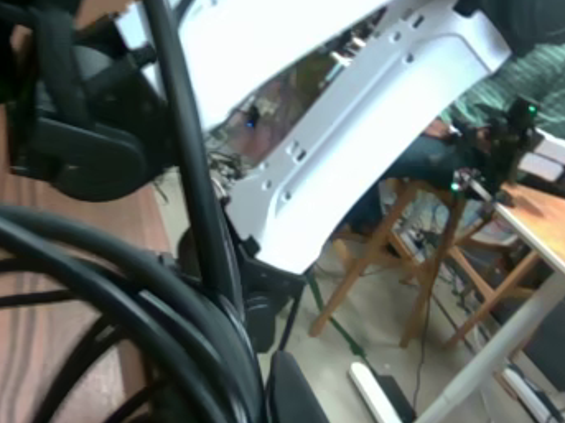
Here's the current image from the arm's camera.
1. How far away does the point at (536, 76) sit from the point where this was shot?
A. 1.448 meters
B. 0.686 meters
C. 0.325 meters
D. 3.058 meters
A. 1.448 meters
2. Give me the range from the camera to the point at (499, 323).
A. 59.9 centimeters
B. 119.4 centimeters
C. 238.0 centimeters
C. 238.0 centimeters
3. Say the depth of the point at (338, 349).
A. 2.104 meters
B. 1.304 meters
A. 2.104 meters
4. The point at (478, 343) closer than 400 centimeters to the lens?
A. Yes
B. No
A. Yes
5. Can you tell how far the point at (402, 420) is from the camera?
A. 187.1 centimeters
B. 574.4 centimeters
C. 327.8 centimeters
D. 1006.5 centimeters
A. 187.1 centimeters
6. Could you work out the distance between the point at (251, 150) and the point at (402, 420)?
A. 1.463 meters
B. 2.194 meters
A. 1.463 meters
